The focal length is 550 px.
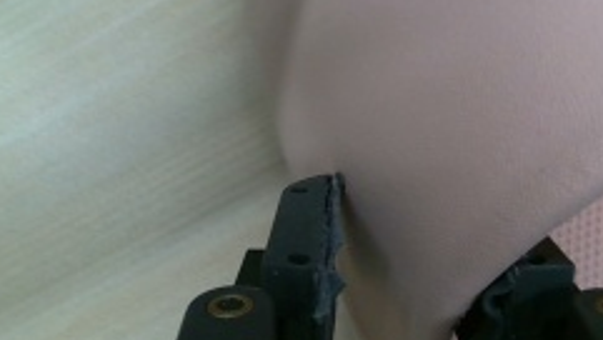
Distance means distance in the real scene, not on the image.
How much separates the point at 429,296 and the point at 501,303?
1.2cm

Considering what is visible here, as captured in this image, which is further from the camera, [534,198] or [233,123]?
[233,123]

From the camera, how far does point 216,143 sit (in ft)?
0.485

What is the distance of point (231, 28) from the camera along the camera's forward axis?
151 mm

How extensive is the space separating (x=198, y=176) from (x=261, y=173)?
0.054ft

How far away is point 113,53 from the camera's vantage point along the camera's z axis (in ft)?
0.499

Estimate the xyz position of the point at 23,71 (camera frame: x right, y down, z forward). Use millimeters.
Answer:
(-74, -26, 153)

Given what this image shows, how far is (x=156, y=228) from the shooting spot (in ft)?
0.478

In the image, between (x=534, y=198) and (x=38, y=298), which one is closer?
(x=534, y=198)

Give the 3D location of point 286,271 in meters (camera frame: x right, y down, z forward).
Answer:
(-0.002, 0.014, 0.076)

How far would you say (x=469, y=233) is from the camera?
78mm

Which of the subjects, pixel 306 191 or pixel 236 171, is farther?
pixel 236 171

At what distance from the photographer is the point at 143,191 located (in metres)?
0.147

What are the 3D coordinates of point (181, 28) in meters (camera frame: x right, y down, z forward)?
(-0.032, -0.038, 0.152)

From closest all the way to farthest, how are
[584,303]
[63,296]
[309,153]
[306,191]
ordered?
[584,303]
[306,191]
[309,153]
[63,296]

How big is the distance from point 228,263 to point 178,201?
0.070 ft

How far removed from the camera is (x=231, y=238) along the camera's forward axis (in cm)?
14.4

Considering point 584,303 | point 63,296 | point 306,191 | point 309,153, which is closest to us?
point 584,303

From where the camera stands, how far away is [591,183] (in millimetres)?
66

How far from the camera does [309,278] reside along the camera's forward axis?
7.6 cm

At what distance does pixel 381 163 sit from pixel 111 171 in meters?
0.084

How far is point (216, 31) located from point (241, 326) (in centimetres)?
10.2
